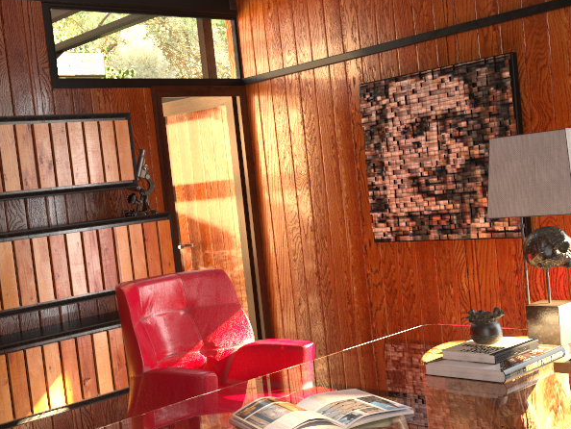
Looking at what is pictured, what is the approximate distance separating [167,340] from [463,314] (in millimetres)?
1688

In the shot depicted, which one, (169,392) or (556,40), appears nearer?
(169,392)

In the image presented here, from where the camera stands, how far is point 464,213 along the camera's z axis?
14.3 ft

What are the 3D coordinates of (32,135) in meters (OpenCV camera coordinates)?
(-1.21, -0.38, 4.01)

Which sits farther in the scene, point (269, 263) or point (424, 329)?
point (269, 263)

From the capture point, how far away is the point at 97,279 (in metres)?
4.20

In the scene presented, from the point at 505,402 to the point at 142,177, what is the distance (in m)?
2.70

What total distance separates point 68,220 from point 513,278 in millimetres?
2289

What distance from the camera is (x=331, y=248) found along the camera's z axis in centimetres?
507

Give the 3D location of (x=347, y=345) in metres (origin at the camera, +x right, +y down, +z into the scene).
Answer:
(0.36, 0.78, 5.05)

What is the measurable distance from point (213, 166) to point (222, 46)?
0.77m

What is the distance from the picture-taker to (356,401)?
2.42 metres

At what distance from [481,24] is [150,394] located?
2402 millimetres

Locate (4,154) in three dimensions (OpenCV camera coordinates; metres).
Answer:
(-1.30, -0.28, 3.88)

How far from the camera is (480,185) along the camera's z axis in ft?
14.0

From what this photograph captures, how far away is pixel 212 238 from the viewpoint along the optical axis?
564 centimetres

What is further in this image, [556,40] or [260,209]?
[260,209]

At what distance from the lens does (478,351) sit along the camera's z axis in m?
2.71

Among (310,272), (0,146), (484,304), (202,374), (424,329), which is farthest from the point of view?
(310,272)

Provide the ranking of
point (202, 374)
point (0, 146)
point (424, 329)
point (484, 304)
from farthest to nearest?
point (484, 304) → point (0, 146) → point (424, 329) → point (202, 374)

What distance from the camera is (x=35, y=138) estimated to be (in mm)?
3994

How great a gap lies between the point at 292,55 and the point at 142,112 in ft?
3.17

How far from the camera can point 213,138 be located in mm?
5560
